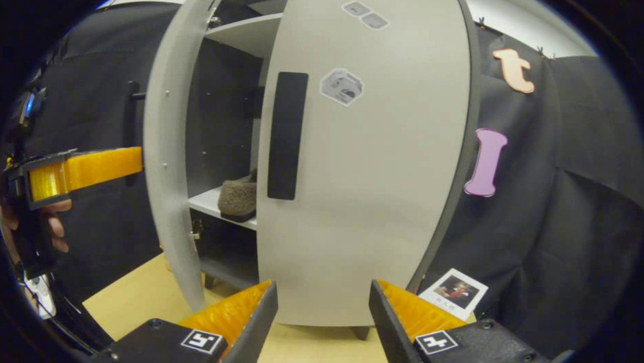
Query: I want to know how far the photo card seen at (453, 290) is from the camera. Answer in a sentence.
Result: I'd say 52.6 cm.
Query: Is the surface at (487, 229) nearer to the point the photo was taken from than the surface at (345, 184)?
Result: No
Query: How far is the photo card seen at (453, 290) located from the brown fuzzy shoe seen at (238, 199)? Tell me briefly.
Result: Around 69.4 cm.
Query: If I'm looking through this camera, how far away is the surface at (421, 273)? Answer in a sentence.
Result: Its depth is about 28.6 cm.
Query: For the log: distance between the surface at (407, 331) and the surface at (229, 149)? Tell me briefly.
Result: roughly 60.2 cm
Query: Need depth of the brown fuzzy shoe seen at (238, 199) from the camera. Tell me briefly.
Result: 35.6 cm or so.
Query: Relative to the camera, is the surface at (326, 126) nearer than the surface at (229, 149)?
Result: Yes
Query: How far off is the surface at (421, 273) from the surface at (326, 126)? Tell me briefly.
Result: Just about 27.8 cm.
